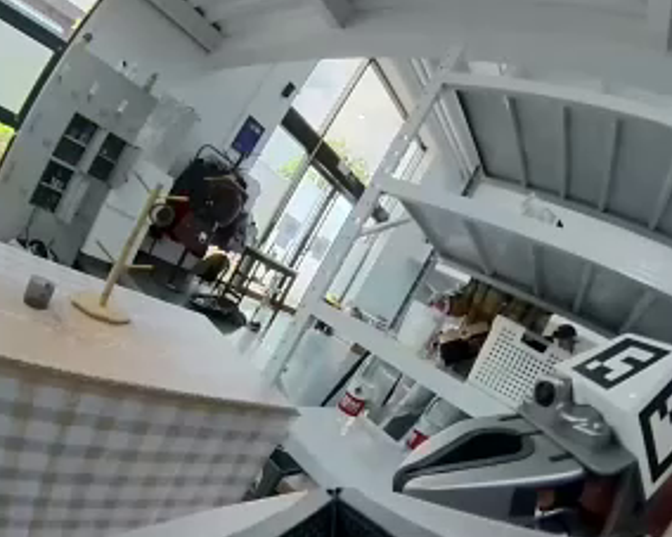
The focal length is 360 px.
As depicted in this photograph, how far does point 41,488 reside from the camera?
476 mm

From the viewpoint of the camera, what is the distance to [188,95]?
11.684ft

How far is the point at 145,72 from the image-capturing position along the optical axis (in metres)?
3.140

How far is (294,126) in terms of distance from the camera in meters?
5.020

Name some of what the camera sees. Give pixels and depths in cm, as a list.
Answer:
- table (62, 367): 47.5 cm

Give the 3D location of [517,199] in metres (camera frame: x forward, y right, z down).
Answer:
(1.442, 0.773, -0.309)

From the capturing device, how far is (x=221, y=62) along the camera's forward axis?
3536 mm

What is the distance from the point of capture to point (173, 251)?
3.905 meters

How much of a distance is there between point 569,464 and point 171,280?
12.852 feet

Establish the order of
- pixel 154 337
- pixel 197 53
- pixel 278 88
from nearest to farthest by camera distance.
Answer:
pixel 154 337
pixel 197 53
pixel 278 88

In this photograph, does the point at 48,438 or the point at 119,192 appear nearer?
the point at 48,438

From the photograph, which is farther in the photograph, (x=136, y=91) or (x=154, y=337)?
(x=136, y=91)

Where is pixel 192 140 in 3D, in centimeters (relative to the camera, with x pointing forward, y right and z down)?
(376.8, -157.1, -144.0)

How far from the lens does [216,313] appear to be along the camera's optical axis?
3.412 m

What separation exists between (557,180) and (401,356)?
3.327ft

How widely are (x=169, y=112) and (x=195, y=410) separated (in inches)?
136.20

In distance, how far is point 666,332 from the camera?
0.869 metres

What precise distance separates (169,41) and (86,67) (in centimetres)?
97.2
